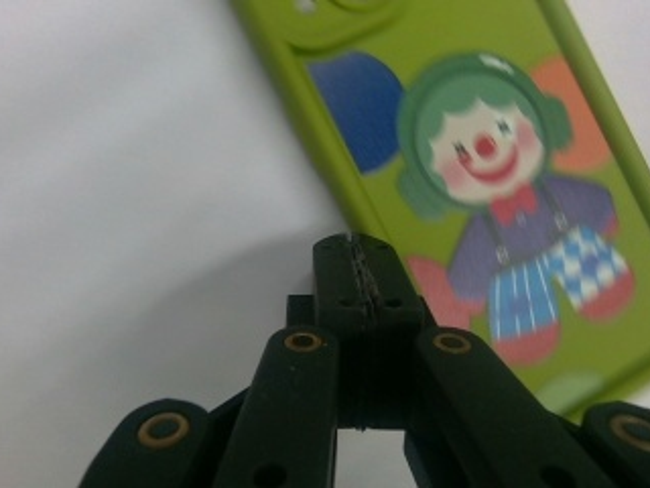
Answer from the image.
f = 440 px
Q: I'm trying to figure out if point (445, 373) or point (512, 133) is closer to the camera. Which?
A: point (445, 373)
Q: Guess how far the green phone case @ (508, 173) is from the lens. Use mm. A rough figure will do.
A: 102
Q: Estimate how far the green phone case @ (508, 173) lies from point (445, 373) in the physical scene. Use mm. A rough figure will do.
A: 58
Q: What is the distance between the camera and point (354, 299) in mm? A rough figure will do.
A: 78
